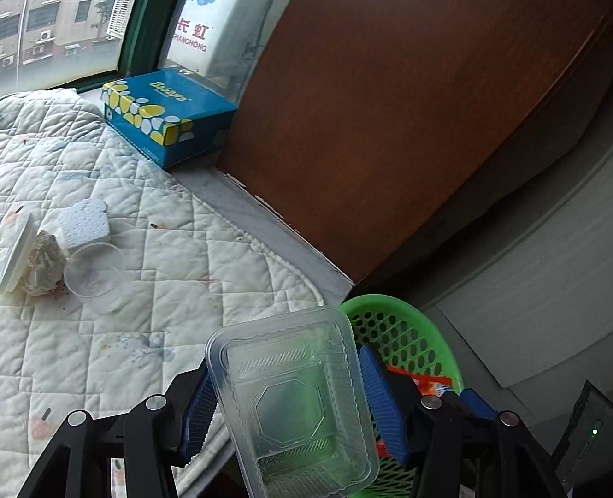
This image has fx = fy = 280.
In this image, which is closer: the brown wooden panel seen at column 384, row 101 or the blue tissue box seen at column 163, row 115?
The brown wooden panel.
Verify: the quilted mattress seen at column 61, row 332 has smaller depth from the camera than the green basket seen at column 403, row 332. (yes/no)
Yes.
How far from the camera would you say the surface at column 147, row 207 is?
Around 13.2 in.
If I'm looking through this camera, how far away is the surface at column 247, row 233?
Around 15.5 in.
